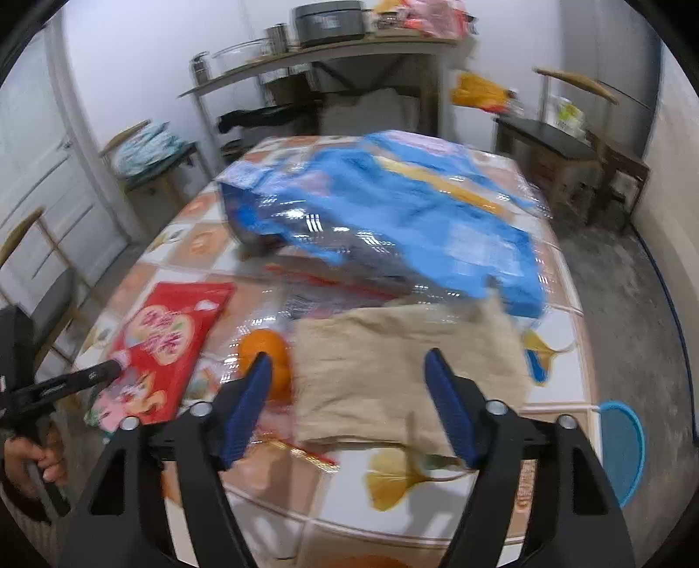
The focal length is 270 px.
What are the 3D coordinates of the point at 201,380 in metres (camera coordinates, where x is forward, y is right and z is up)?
(0.205, -0.129, -0.081)

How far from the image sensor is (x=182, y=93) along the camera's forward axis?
1.15m

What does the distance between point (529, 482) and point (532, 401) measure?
63mm

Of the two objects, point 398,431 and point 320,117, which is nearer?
point 398,431

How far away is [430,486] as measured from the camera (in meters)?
0.13

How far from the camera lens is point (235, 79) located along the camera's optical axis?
808 millimetres

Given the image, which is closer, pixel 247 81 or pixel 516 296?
pixel 516 296

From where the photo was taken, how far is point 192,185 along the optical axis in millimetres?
1584

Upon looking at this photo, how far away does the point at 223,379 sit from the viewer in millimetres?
203

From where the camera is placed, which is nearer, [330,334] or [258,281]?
[330,334]

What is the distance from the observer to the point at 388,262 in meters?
0.17

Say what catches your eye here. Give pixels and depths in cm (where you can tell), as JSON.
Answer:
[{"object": "orange", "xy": [262, 345]}, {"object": "blue trash basket", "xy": [623, 441]}, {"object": "red snack bag", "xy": [171, 337], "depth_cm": 22.5}, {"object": "beige paper bag", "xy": [393, 363], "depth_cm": 16.2}, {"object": "large blue plastic package", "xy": [393, 210], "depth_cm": 18.5}]

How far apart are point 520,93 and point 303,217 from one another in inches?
84.30

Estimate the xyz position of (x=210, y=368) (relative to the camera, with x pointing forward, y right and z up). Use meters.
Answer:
(0.212, -0.122, -0.071)

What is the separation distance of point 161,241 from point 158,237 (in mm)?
23

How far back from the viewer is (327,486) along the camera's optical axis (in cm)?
14.2

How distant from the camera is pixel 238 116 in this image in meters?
1.10

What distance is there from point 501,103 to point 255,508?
2069 mm
